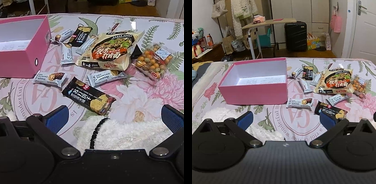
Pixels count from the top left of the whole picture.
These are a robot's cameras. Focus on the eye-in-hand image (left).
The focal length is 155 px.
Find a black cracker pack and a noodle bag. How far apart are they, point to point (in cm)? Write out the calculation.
Black cracker pack: at (89, 95), depth: about 37.9 cm
Noodle bag: at (110, 53), depth: about 41.3 cm
Offset across the image: about 12.2 cm
Depth offset = 41.3 - 37.9 = 3.4 cm
Straight-line distance = sqrt(offset across the image^2 + depth offset^2) = sqrt(12.2^2 + 3.4^2) = 12.7 cm
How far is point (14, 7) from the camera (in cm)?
156.5
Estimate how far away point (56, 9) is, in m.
1.521
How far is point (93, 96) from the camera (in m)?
0.377
